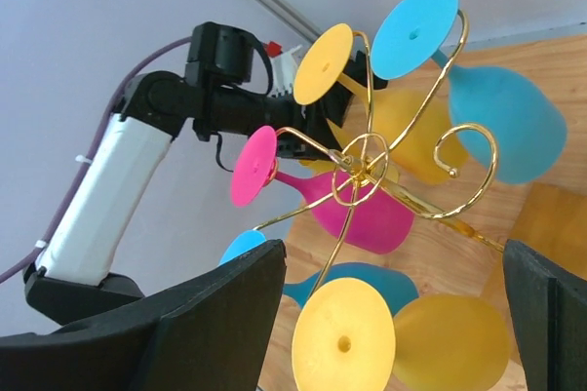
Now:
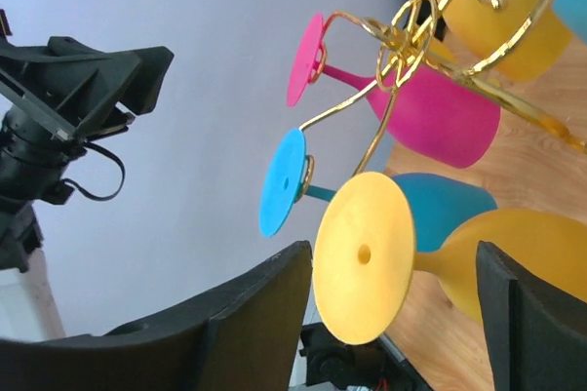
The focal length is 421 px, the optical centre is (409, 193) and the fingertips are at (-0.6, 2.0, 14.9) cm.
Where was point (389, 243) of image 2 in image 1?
[369, 335]
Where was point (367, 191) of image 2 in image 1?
[344, 292]
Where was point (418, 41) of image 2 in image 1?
[372, 169]
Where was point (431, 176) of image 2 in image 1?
[364, 265]
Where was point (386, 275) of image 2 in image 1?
[368, 362]
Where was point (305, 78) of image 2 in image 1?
[260, 184]
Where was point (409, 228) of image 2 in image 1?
[389, 322]
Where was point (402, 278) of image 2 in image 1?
[385, 364]
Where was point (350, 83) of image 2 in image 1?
[292, 185]
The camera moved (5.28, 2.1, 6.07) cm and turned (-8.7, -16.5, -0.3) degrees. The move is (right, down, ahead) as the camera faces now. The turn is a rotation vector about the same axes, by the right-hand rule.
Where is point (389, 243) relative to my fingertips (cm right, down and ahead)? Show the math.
Match in image 1: (369, 335)
Lens distortion: small
Corrected for the turn = (369, 335) rotated by (8.7, 16.5, 0.3) degrees = (490, 268)
Shift in x = 490 - 389 = 101 px
Pixels from centre = 490 - 409 = 81 px
Depth = (focal length × move right - pixels from centre × move ahead) / shift = (421 × 5.28 - 81 × 6.07) / 101 = (2222.88 - 491.67) / 101 = 1731.21 / 101 = 17.1 cm
Right of the camera = (x - centre x) × depth / focal length = (389 - 409) × 17.1 / 421 = -0.8 cm
Down from the camera = (y - centre y) × depth / focal length = (243 - 193) × 17.1 / 421 = 2.0 cm
Offset = (right, down, depth) - fingertips = (-0.8, 2.0, 17.1) - (-0.6, 2.0, 14.9) = (-0.2, 0.0, 2.2) cm
Between the fingers? maybe
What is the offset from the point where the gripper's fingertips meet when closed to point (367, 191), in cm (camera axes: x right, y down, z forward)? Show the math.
Match in image 1: (344, 292)
Lens distortion: small
Corrected for the turn = (344, 292) rotated by (8.7, 16.5, 0.3) degrees = (466, 226)
Shift in x = 466 - 367 = 99 px
Pixels from centre = 466 - 409 = 57 px
Depth = (focal length × move right - pixels from centre × move ahead) / shift = (421 × 5.28 - 57 × 6.07) / 99 = (2222.88 - 345.99) / 99 = 1876.89 / 99 = 19.0 cm
Right of the camera = (x - centre x) × depth / focal length = (367 - 409) × 19.0 / 421 = -1.9 cm
Down from the camera = (y - centre y) × depth / focal length = (191 - 193) × 19.0 / 421 = -0.1 cm
Offset = (right, down, depth) - fingertips = (-1.9, -0.1, 19.0) - (-0.6, 2.0, 14.9) = (-1.3, -2.1, 4.1) cm
Between the fingers? no
